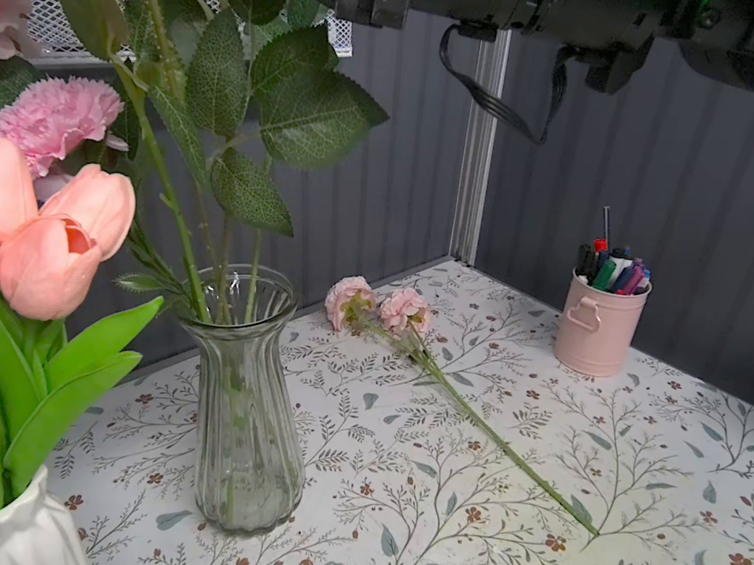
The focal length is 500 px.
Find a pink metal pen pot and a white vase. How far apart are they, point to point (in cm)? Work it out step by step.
Pink metal pen pot: at (599, 319), depth ≈ 62.9 cm
White vase: at (21, 548), depth ≈ 26.6 cm
Difference across the image ≈ 50.8 cm
Depth difference = 62.9 - 26.6 = 36.3 cm
Total distance = sqrt(difference across the image^2 + depth difference^2) = sqrt(50.8^2 + 36.3^2) = 62.4 cm
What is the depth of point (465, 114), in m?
0.872
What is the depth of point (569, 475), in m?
0.525
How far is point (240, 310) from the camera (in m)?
0.405
